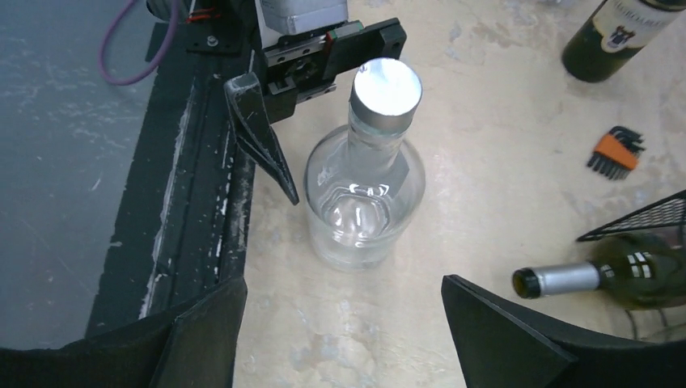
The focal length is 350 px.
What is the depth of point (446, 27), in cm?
50.3
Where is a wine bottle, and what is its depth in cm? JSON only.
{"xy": [634, 268], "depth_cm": 31.4}
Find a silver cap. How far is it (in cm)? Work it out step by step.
Pixel: (387, 84)
Opposite edges: (374, 127), (396, 60)
Apparent size = √((396 - 374)² + (127 - 60)²) = 71 px
Real size ≈ 3.5 cm
Depth = focal length · real size / apparent size = 350 · 3.5 / 71 = 17.3 cm
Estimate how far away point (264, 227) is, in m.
0.380
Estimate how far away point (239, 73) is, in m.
0.450
